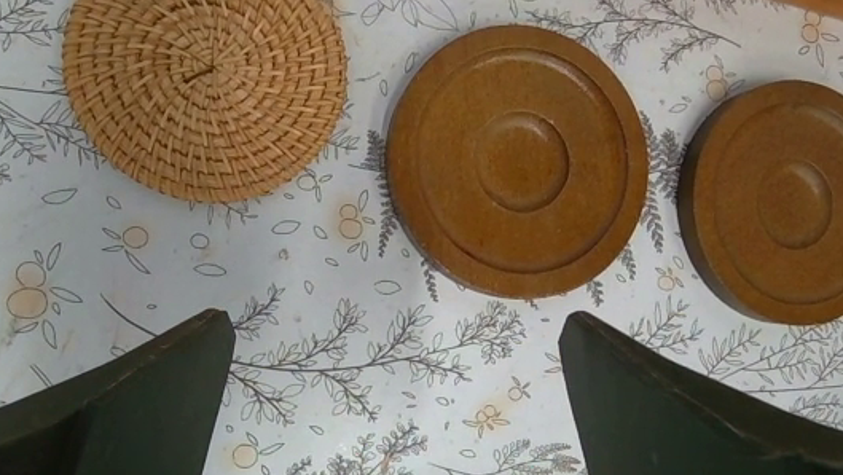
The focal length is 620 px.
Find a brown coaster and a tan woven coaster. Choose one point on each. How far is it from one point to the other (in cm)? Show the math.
Brown coaster: pixel (518, 152), depth ≈ 25.0 cm
Tan woven coaster: pixel (206, 59), depth ≈ 22.4 cm
Difference in the image plane ≈ 12.2 cm
Depth difference = 25.0 − 22.4 = 2.6 cm
Distance = √(difference in the image plane² + depth difference²) = √(12.2² + 2.6²) = 12.5 cm
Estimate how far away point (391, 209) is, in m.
0.243
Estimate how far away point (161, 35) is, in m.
0.220
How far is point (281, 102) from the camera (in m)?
0.230
